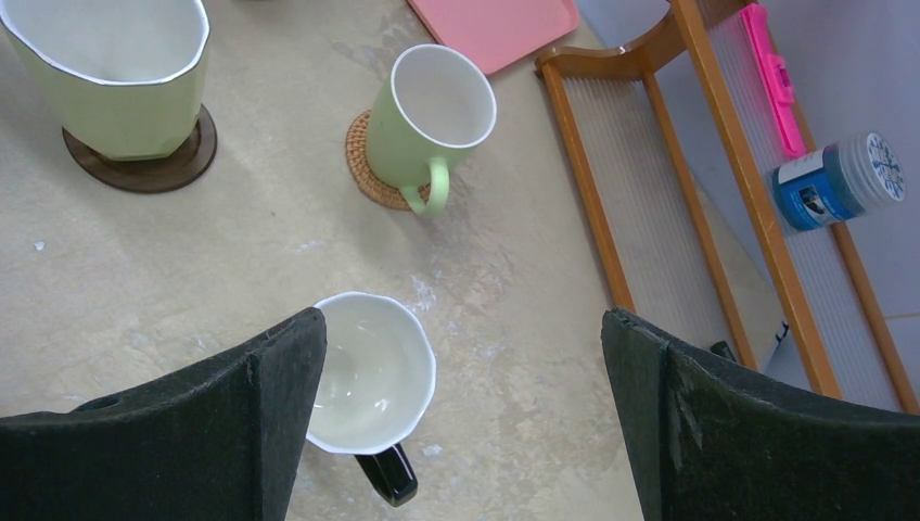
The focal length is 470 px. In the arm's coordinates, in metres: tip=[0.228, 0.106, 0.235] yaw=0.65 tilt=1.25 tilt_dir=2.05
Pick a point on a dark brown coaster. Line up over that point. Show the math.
Dark brown coaster: pixel (154, 176)
Going straight down, the gripper lands at: (329, 377)
Gap right in the image ~ -0.133 m
Gap up in the image ~ 0.130 m
Image right, in the arm's axes = (cos(yaw), sin(yaw)) = (cos(0.65), sin(0.65)) = (0.796, 0.605)
Image up, in the arm's axes = (-sin(yaw), cos(yaw)) = (-0.605, 0.796)
Move = gap right * image right + gap up * image up = -0.133 * (0.796, 0.605) + 0.130 * (-0.605, 0.796) = (-0.185, 0.023) m
Target = tip + move = (0.228, 0.106) + (-0.185, 0.023) = (0.043, 0.129) m
Distance to move = sqrt((-0.185)**2 + 0.023**2) = 0.186 m
Lined up before moving (within 0.02 m)? 0.186 >= 0.02, so no
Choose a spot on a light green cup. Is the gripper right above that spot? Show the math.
Light green cup: pixel (432, 113)
Going straight down, the gripper lands at: (329, 377)
Gap right in the image ~ 0.052 m
Gap up in the image ~ 0.204 m
Image right, in the arm's axes = (cos(yaw), sin(yaw)) = (cos(0.65), sin(0.65)) = (0.796, 0.605)
Image up, in the arm's axes = (-sin(yaw), cos(yaw)) = (-0.605, 0.796)
Move = gap right * image right + gap up * image up = 0.052 * (0.796, 0.605) + 0.204 * (-0.605, 0.796) = (-0.082, 0.194) m
Target = tip + move = (0.228, 0.106) + (-0.082, 0.194) = (0.146, 0.300) m
Distance to move = sqrt((-0.082)**2 + 0.194**2) = 0.211 m
Lined up (within 0.02 m)? 0.211 >= 0.02, so no
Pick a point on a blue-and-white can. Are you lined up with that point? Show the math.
Blue-and-white can: pixel (841, 181)
Going straight down, the gripper lands at: (329, 377)
Gap right in the image ~ 0.344 m
Gap up in the image ~ 0.145 m
Image right, in the arm's axes = (cos(yaw), sin(yaw)) = (cos(0.65), sin(0.65)) = (0.796, 0.605)
Image up, in the arm's axes = (-sin(yaw), cos(yaw)) = (-0.605, 0.796)
Move = gap right * image right + gap up * image up = 0.344 * (0.796, 0.605) + 0.145 * (-0.605, 0.796) = (0.186, 0.324) m
Target = tip + move = (0.228, 0.106) + (0.186, 0.324) = (0.414, 0.430) m
Distance to move = sqrt(0.186**2 + 0.324**2) = 0.374 m
Lined up (within 0.02 m)? 0.374 >= 0.02, so no
